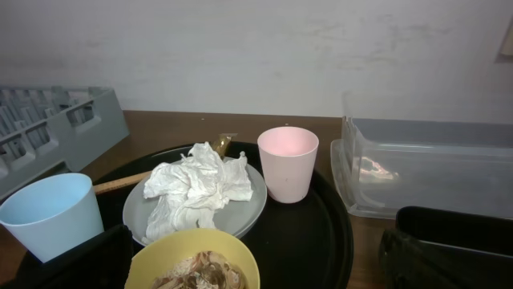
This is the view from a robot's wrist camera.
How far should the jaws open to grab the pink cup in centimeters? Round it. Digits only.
6
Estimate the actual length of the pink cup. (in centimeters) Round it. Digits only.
10
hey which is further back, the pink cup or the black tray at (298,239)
pink cup
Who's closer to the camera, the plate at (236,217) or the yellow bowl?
yellow bowl
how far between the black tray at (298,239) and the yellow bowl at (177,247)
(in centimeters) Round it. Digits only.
14
